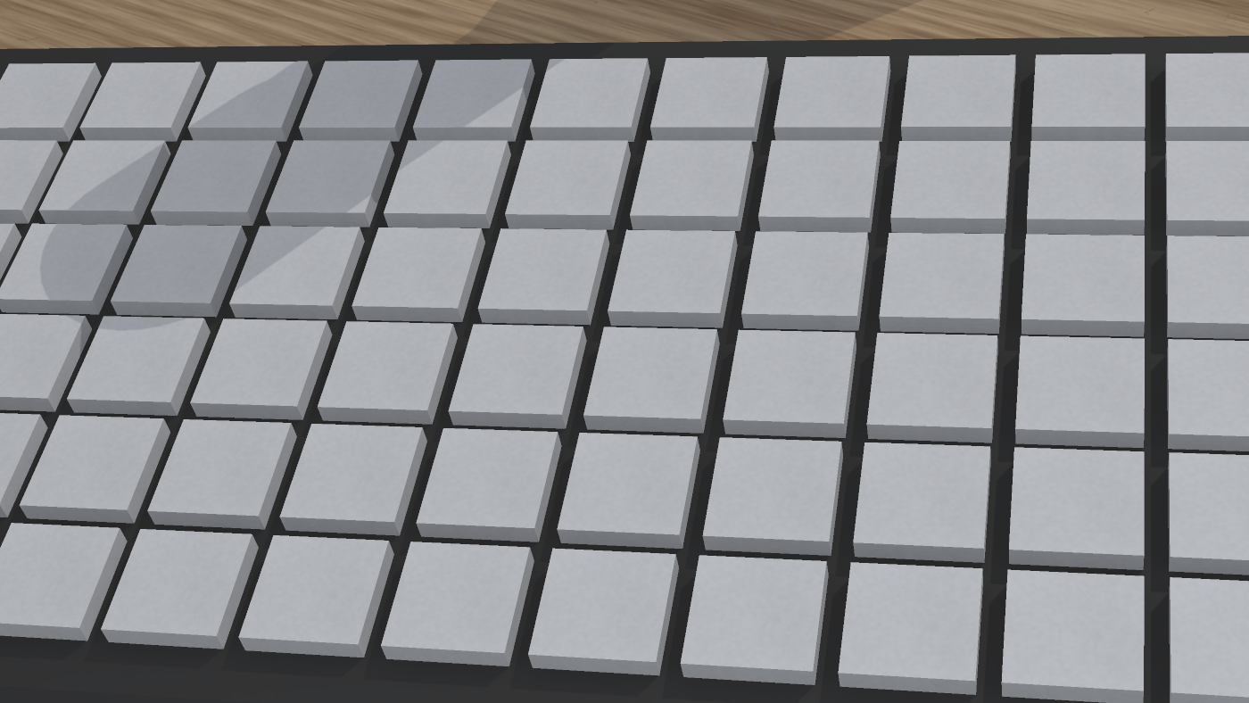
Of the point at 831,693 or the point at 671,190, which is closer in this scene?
the point at 831,693

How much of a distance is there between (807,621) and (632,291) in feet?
0.203

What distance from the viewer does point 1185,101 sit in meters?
0.295

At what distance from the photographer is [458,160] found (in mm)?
311

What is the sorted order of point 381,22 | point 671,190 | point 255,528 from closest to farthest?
1. point 255,528
2. point 671,190
3. point 381,22

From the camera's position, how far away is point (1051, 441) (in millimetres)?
261

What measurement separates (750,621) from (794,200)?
73 mm

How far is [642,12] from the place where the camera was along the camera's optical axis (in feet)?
1.165

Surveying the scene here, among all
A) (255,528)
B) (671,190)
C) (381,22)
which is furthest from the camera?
(381,22)

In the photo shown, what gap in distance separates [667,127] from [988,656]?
10.4 cm

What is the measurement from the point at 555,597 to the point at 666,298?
51mm

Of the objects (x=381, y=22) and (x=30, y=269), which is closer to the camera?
(x=30, y=269)

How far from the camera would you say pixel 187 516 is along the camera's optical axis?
0.895 ft

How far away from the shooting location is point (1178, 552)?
0.244m

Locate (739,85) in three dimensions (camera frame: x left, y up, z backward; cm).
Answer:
(-1.8, 4.1, -31.3)

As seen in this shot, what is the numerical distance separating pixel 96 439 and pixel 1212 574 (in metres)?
0.150

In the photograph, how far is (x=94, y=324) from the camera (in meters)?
0.304

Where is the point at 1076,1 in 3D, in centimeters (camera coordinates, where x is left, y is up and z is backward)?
(-7.6, 5.9, -34.0)

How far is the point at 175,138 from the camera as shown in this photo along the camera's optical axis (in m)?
0.329

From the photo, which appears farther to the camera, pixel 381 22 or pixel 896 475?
pixel 381 22

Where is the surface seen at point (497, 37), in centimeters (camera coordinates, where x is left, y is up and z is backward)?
(2.2, 5.5, -35.7)

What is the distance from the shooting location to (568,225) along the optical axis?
301mm

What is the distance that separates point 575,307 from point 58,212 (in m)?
0.089
